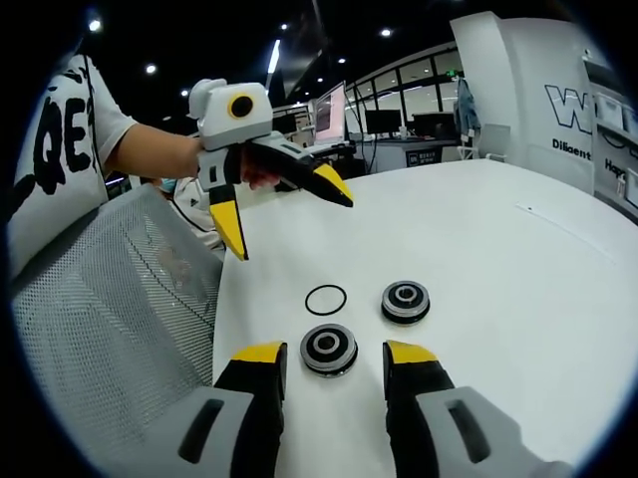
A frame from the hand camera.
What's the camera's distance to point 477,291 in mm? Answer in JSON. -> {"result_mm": 170}
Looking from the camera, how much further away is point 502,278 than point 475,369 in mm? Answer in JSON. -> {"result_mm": 67}
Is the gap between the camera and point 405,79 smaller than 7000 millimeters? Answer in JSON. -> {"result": true}
